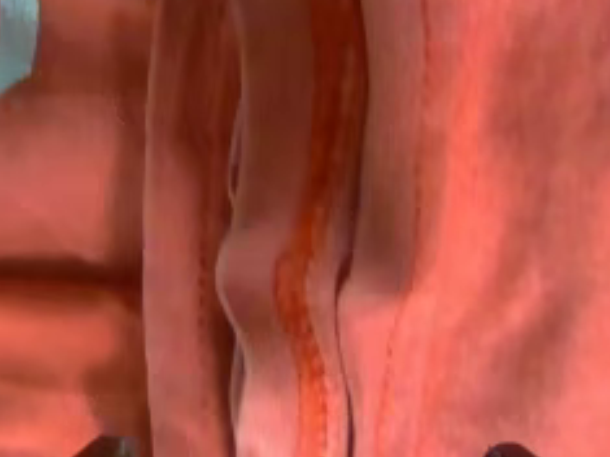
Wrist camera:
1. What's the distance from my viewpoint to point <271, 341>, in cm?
About 11.8 centimetres
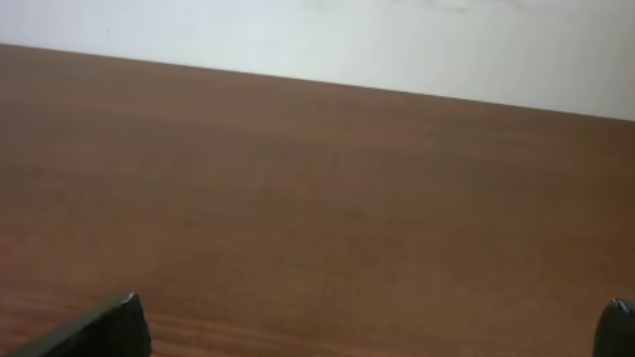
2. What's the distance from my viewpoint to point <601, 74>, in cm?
About 55.8 centimetres
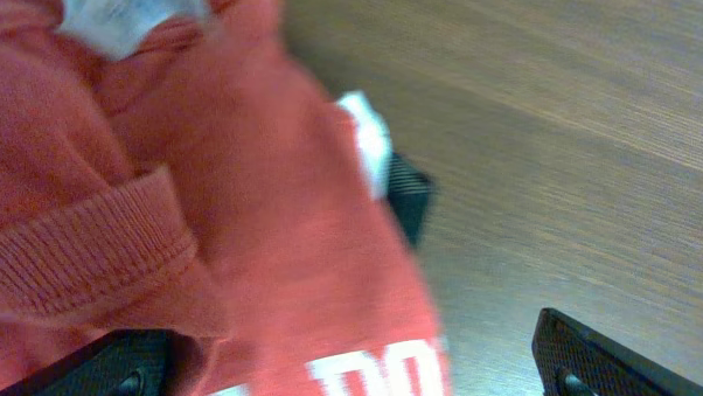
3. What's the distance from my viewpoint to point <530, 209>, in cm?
About 26.6 centimetres
